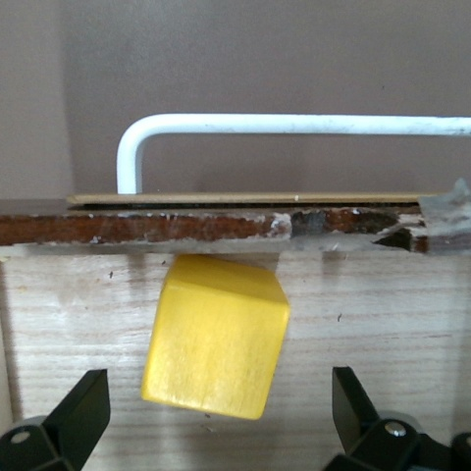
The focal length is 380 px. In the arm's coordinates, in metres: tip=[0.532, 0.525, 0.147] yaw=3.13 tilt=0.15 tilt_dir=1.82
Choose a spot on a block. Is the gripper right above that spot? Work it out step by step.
Block: at (216, 335)
Going straight down, the gripper lands at: (220, 375)
Error right in the image ≈ 0.000 m
Error up in the image ≈ 0.029 m
Image right, in the arm's axes = (cos(yaw), sin(yaw)) = (cos(3.13), sin(3.13)) = (-1.000, 0.012)
Image up, in the arm's axes = (-sin(yaw), cos(yaw)) = (-0.012, -1.000)
Move = error right × image right + error up × image up = 0.000 × (-1.000, 0.012) + 0.029 × (-0.012, -1.000) = (0.000, -0.029) m
New position = tip + move = (0.532, 0.525) + (0.000, -0.029) = (0.532, 0.496) m
Distance to move = √(0.000² + (-0.029)²) = 0.029 m
Lined up (within 0.02 m)? 0.029 ≥ 0.02, so no
